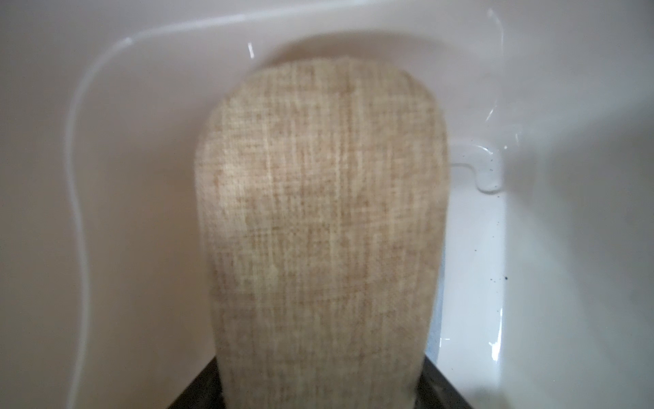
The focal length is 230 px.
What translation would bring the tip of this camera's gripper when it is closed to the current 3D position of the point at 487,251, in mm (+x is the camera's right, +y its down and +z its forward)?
(131, -25, 81)

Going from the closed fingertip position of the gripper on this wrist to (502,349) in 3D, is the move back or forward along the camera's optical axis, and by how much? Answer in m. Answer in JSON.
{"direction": "forward", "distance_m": 0.090}

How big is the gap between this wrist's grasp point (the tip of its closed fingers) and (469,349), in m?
0.16

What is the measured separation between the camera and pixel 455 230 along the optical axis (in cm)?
17.6

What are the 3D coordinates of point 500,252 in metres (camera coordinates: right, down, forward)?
(0.141, 0.026, 0.176)

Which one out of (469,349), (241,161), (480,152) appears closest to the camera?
(241,161)

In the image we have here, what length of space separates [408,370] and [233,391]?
0.05 m

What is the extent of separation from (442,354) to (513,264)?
87 mm

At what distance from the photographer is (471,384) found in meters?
0.19

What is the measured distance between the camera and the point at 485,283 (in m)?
0.18

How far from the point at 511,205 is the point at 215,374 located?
0.21 metres

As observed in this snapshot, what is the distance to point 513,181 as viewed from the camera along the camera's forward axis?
6.60 inches

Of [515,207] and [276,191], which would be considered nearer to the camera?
[276,191]

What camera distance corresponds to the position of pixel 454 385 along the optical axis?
0.625 ft

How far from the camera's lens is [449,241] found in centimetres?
17.7

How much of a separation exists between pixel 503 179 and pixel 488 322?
105 millimetres

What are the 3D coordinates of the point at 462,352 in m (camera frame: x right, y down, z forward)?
(0.119, 0.103, 0.187)

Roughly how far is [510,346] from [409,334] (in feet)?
0.62

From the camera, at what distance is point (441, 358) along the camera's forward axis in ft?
0.62

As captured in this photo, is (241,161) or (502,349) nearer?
(241,161)

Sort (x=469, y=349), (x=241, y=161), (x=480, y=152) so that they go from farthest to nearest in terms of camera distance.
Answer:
(x=469, y=349) → (x=480, y=152) → (x=241, y=161)

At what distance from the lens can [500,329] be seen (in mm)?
183

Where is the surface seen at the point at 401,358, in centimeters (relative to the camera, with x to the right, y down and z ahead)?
(2.5, 3.8, 6.6)

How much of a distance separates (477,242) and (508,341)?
0.266 ft

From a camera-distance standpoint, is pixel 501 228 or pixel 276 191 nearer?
pixel 276 191

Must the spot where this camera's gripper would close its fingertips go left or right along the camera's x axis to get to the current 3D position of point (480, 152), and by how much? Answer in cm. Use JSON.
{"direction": "right", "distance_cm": 11.8}

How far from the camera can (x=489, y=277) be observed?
0.18m
